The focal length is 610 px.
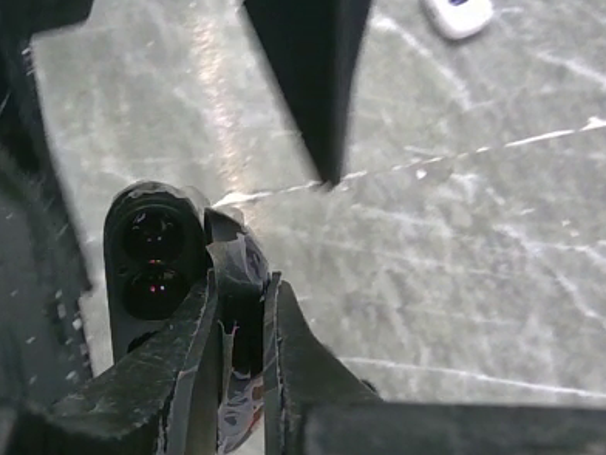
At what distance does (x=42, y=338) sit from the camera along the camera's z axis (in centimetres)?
37.3

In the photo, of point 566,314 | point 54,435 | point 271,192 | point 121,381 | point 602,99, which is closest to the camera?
point 54,435

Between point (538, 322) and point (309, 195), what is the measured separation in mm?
194

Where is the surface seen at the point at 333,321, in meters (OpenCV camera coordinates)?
(0.020, 0.064, 0.422)

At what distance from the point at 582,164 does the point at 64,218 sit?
1.449ft

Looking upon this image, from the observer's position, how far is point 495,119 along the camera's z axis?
48.1cm

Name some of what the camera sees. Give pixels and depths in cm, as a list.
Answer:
- white earbud (458,2): 47.5 cm
- table (501,240): 46.3 cm

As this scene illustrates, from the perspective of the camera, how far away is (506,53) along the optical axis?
49.5 cm

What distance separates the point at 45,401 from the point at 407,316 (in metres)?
0.246

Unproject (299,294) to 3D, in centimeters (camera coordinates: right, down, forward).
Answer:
(-0.3, 4.6, 42.0)

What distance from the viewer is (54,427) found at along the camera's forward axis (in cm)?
4.0

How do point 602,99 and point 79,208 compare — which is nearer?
point 79,208

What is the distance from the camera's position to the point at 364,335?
425mm

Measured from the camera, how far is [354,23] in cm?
18.2

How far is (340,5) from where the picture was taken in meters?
0.174

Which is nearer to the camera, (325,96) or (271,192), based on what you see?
(325,96)

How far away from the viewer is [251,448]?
15.49 inches

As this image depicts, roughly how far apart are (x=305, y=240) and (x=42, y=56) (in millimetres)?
223
